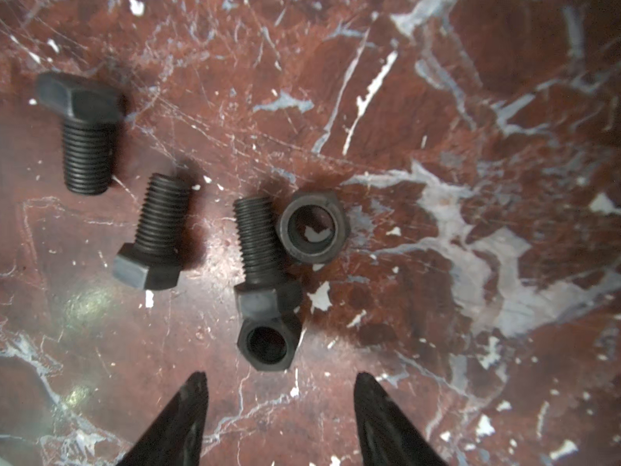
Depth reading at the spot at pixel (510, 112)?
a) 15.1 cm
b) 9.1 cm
b
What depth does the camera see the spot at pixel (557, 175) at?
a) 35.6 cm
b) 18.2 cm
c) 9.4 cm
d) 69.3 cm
c
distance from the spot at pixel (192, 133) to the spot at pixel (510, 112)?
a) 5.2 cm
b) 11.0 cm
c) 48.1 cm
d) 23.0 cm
b
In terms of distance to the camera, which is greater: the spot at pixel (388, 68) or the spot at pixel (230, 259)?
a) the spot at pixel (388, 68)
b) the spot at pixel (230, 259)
b
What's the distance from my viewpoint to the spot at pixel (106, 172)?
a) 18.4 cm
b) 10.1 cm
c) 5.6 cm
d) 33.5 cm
b
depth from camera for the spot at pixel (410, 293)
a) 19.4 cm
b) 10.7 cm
b
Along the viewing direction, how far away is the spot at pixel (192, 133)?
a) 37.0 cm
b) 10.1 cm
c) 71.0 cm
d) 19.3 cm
b
